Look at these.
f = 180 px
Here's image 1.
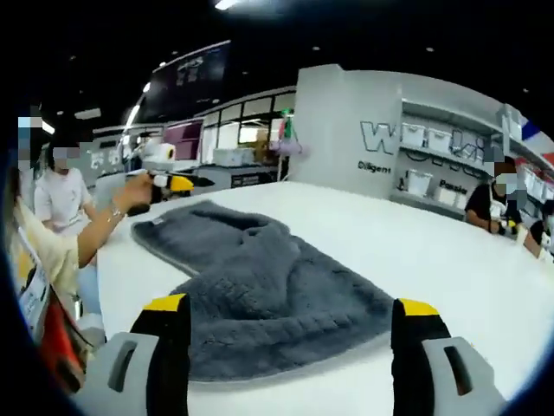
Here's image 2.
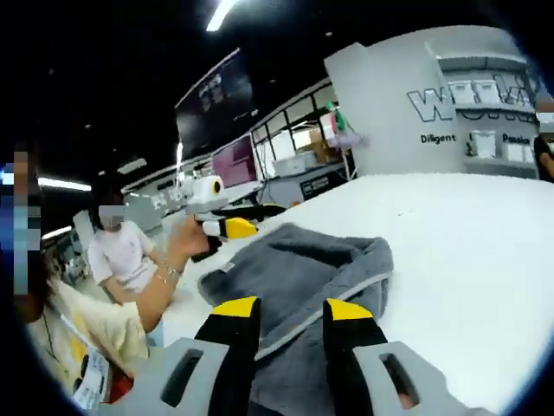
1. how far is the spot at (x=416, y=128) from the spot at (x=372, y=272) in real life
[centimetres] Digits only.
262.4
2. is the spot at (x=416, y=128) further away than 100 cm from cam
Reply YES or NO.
YES
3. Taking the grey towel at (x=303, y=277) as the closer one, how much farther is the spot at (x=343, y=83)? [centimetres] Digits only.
188.6
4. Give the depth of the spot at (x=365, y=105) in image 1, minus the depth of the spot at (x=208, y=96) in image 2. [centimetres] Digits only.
153.1
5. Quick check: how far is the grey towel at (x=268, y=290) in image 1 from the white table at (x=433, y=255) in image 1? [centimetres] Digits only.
42.1
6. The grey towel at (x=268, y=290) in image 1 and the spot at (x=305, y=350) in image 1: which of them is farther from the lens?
grey towel at (x=268, y=290) in image 1
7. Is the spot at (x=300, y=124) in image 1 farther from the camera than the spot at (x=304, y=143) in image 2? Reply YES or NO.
NO
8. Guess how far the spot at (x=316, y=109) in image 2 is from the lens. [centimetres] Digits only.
357.9
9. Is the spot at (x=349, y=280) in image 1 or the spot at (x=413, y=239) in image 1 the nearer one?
spot at (x=349, y=280) in image 1
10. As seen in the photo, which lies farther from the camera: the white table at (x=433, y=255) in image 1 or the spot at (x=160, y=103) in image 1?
spot at (x=160, y=103) in image 1
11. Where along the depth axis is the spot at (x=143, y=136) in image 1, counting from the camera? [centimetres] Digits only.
455.3
